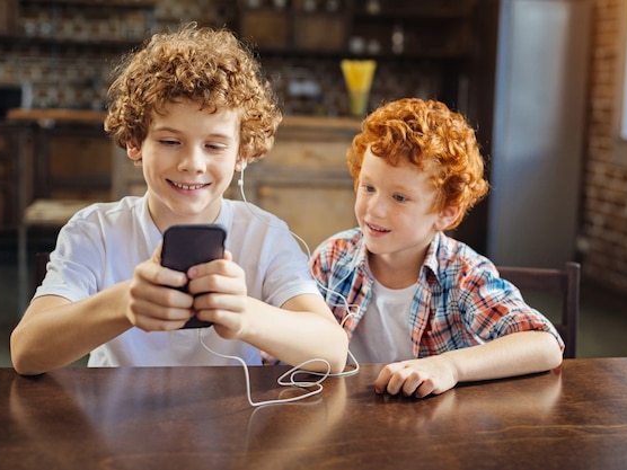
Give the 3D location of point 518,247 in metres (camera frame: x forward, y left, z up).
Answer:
(5.47, -1.35, -0.08)

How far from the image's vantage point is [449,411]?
1.00 meters

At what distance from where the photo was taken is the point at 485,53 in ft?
19.0

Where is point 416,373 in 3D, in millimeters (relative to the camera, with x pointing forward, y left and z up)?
(1056, -131, -176)

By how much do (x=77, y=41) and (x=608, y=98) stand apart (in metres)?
3.88

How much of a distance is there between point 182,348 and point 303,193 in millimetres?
2715

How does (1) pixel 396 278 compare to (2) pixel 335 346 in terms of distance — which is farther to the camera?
(1) pixel 396 278

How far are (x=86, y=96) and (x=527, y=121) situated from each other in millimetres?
3486

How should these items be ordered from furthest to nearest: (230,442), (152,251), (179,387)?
(152,251)
(179,387)
(230,442)

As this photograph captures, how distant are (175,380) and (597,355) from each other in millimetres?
2923

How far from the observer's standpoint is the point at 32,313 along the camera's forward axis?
44.8 inches

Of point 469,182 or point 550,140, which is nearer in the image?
point 469,182

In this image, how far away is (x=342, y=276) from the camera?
1.53 m

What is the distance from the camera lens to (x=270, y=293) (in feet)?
4.41

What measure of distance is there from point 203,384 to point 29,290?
405 cm

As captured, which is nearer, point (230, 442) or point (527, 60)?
point (230, 442)

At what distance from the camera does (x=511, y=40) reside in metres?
5.35

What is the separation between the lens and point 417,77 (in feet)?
23.2

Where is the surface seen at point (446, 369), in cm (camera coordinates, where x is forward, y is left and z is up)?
(110, -17, -18)

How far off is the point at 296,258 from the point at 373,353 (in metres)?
0.25

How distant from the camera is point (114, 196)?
3855 millimetres

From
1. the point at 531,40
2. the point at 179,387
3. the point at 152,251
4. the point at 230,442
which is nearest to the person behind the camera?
the point at 230,442

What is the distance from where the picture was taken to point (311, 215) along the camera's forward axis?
4.06 m
